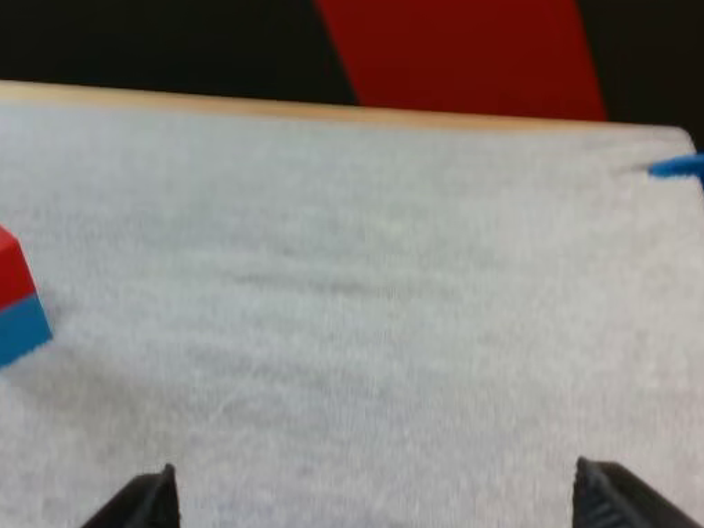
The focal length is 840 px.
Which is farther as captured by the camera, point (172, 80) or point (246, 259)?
point (172, 80)

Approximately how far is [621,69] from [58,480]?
2.806 feet

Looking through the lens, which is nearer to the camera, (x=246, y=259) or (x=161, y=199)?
(x=246, y=259)

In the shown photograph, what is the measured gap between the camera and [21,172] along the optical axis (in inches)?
27.34

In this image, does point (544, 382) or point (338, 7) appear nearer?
point (544, 382)

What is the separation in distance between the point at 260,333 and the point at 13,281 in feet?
0.490

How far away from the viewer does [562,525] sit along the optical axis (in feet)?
1.358

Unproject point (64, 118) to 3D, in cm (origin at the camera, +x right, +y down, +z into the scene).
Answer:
(-26.3, -13.3, 77.2)

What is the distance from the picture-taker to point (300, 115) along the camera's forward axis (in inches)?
30.17

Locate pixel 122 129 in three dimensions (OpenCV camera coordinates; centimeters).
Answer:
(-20.4, -12.0, 75.2)

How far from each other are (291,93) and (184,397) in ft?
2.373

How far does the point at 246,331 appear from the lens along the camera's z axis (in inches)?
20.90

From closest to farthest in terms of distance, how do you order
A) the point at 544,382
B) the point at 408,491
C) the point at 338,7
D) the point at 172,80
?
the point at 408,491, the point at 544,382, the point at 338,7, the point at 172,80

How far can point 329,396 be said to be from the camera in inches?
19.12

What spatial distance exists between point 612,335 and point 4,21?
95.4 cm

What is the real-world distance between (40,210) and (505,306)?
14.15 inches

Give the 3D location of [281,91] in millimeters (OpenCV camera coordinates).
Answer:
(-95, -232, 1141)

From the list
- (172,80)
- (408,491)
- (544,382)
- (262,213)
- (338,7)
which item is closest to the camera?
(408,491)

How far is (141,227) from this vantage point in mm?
627

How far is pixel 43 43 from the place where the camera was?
1152 mm

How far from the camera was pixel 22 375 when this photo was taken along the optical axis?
1.647ft

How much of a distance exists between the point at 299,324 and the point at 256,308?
0.107 ft

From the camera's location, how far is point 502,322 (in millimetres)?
535
